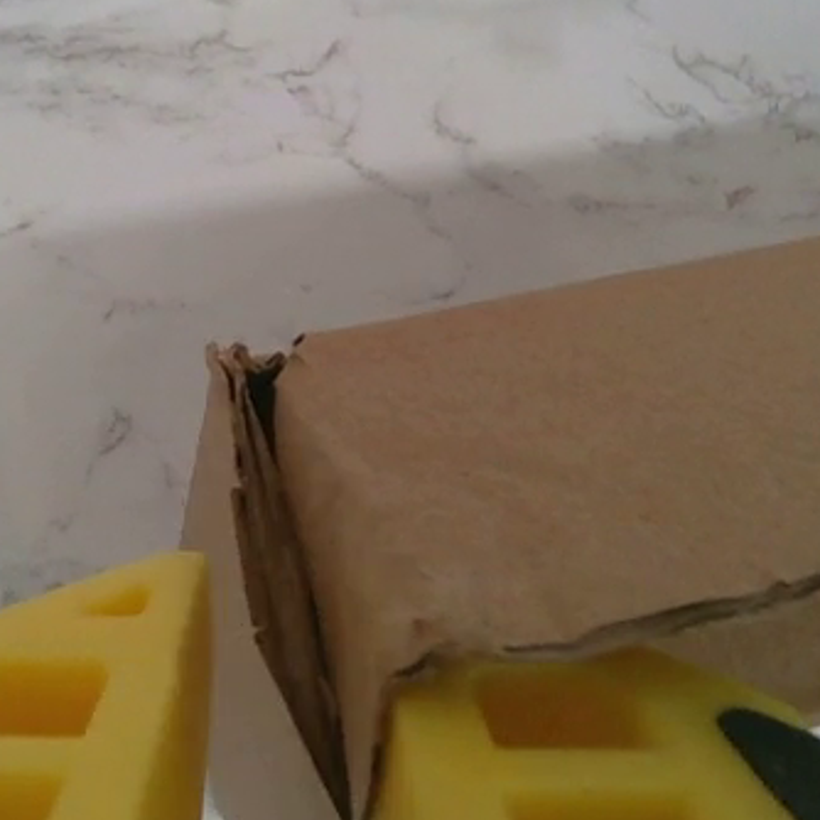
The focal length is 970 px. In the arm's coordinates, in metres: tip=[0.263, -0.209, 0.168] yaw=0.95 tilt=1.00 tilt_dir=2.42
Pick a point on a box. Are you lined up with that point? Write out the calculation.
Box: at (676, 430)
Going straight down, the gripper lands at: (288, 604)
Offset right in the image ≈ 0.032 m
Offset up in the image ≈ 0.013 m
Image right, in the arm's axes = (cos(yaw), sin(yaw)) = (cos(0.95), sin(0.95)) = (0.582, 0.813)
Image up, in the arm's axes = (-sin(yaw), cos(yaw)) = (-0.813, 0.582)
Move = offset right × image right + offset up × image up = 0.032 × (0.582, 0.813) + 0.013 × (-0.813, 0.582) = (0.008, 0.034) m
New position = tip + move = (0.263, -0.209) + (0.008, 0.034) = (0.271, -0.175) m
Distance to move = √(0.008² + 0.034²) = 0.035 m
Lined up (within 0.02 m)? 0.035 ≥ 0.02, so no
